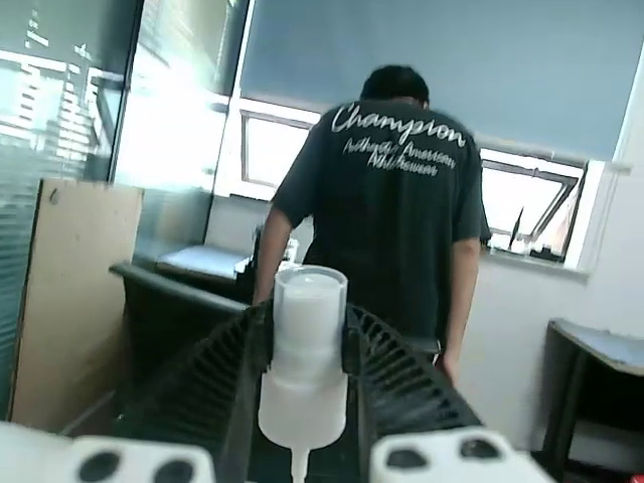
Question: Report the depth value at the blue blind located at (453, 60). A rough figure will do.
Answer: 201 cm

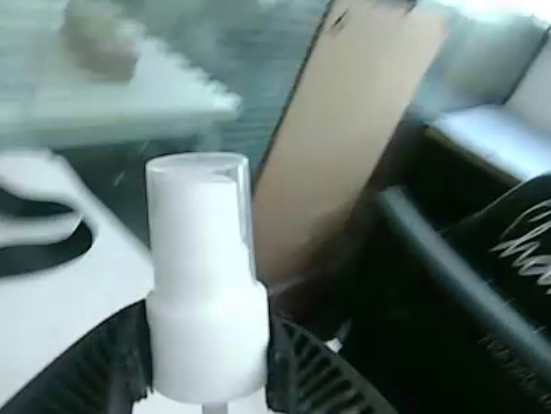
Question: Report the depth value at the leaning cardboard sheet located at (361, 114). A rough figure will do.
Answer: 134 cm

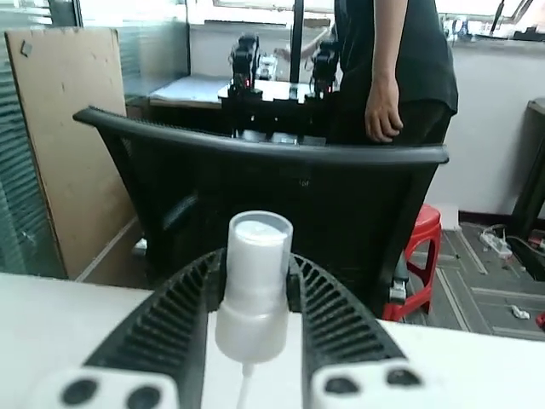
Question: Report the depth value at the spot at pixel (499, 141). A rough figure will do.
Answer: 192 cm

